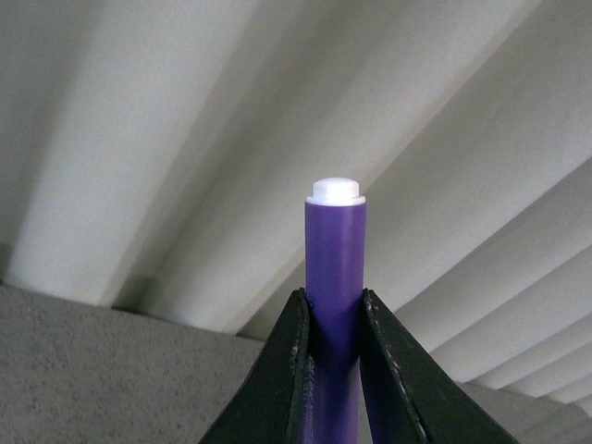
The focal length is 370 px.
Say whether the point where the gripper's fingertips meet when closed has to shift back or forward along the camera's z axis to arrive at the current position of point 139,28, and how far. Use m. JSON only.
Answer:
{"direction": "forward", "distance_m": 0.102}

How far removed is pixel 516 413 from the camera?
67.5cm

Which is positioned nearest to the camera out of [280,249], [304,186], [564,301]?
[304,186]

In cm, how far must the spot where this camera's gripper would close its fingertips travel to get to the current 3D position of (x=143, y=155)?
19.3

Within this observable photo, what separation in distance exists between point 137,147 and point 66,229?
10.0cm

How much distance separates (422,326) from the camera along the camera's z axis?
1.623 ft

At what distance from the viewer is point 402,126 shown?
26.3 cm

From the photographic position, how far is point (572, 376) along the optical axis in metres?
0.72

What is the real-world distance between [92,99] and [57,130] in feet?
0.13

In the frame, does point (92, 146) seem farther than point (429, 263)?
No

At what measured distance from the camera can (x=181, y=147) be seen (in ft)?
0.80

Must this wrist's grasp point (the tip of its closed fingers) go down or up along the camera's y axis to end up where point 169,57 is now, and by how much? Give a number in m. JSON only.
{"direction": "up", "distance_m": 0.118}

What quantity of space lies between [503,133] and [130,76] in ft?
0.95

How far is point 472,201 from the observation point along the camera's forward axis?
13.43 inches

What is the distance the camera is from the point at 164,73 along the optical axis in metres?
0.21

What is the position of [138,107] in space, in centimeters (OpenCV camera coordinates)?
(-9.7, -7.4, 22.6)

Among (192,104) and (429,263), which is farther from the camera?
(429,263)

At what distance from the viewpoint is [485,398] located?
642 mm

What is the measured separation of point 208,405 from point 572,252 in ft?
1.39

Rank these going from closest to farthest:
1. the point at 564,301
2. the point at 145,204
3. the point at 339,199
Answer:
the point at 339,199 < the point at 145,204 < the point at 564,301

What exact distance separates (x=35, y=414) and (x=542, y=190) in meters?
0.43

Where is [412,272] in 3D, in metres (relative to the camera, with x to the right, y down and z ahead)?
(0.123, 0.047, 0.388)

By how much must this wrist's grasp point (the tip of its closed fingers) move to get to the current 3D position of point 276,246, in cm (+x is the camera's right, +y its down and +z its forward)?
(-2.6, -0.5, 22.3)

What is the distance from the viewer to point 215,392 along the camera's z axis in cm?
34.6

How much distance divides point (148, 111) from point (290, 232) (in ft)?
0.48

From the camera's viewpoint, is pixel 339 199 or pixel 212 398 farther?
pixel 212 398

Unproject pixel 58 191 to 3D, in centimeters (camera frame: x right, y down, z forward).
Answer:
(-17.2, -2.7, 26.6)
